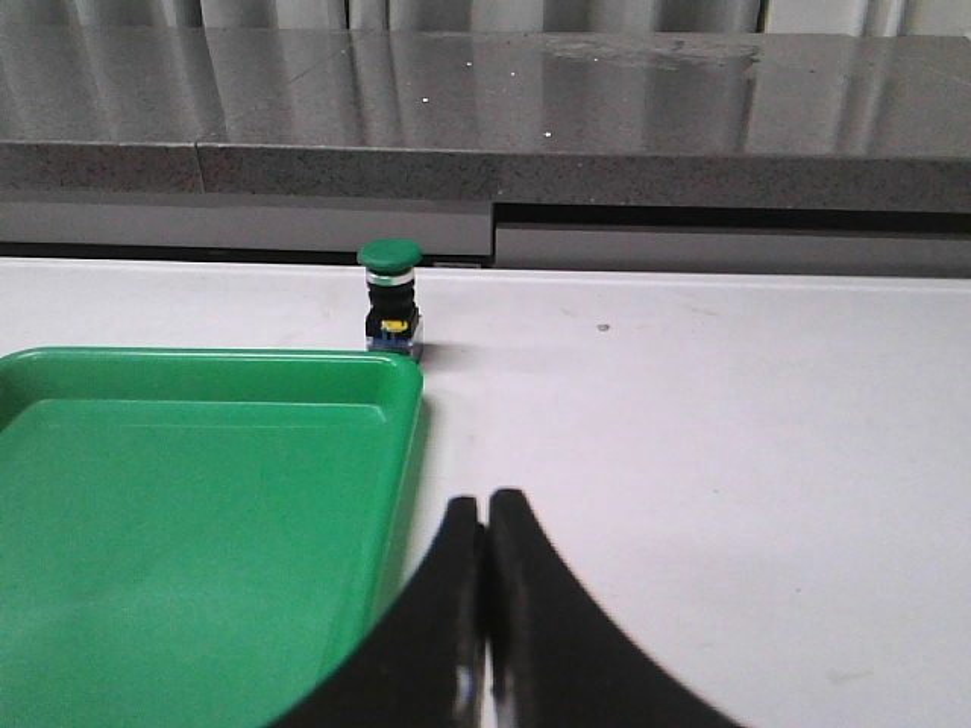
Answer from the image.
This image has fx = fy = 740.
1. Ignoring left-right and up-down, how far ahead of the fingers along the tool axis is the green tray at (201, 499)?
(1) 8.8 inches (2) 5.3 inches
(1)
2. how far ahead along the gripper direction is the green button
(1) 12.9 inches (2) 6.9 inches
(1)
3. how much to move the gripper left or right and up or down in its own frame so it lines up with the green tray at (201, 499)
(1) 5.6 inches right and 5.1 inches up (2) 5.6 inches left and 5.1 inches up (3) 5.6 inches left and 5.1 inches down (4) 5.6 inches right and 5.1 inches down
(3)
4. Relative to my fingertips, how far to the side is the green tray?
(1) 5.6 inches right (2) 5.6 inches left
(2)
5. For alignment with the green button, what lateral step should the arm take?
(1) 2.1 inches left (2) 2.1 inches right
(1)
